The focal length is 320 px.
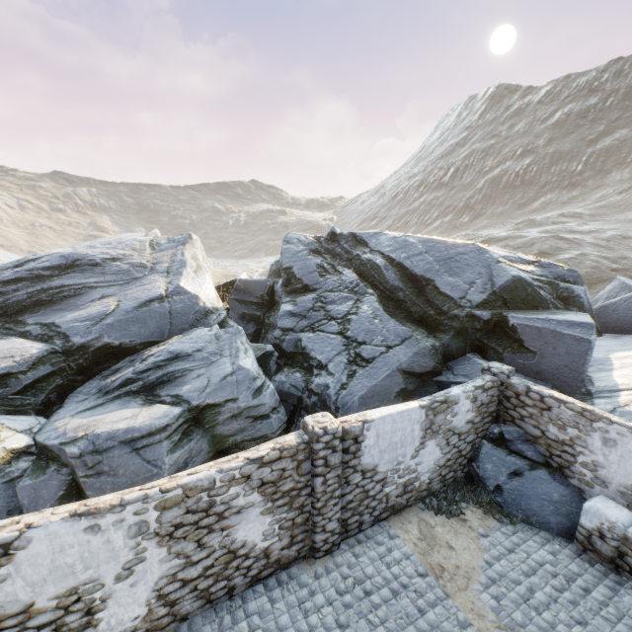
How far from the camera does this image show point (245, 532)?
6211 mm

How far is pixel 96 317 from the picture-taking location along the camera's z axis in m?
12.6

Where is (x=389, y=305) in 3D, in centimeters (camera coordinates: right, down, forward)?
(313, -44, 1345)

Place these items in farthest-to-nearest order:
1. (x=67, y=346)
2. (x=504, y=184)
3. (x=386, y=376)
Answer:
(x=504, y=184), (x=67, y=346), (x=386, y=376)

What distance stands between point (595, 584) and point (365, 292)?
10170 mm

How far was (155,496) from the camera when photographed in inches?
207

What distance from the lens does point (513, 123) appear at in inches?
3056

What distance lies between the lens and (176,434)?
28.3 feet

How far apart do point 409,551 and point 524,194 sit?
75897 millimetres

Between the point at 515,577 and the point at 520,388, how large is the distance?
433 cm

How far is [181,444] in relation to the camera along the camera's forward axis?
28.6 ft

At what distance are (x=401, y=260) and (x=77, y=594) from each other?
1383 cm

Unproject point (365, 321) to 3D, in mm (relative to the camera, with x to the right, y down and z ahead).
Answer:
(1902, 207, 12055)

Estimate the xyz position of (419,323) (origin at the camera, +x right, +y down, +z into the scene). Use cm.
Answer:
(421, 30, 1288)

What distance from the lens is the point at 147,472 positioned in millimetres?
8086

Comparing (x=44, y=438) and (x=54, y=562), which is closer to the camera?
(x=54, y=562)

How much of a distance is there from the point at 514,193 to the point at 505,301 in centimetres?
6799

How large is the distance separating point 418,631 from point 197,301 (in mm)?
12943

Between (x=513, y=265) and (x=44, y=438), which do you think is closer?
(x=44, y=438)

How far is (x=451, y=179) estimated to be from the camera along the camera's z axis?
7888 centimetres

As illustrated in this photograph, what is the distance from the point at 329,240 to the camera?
1727 cm

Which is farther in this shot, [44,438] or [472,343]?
[472,343]

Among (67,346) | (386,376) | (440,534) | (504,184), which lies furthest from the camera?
(504,184)
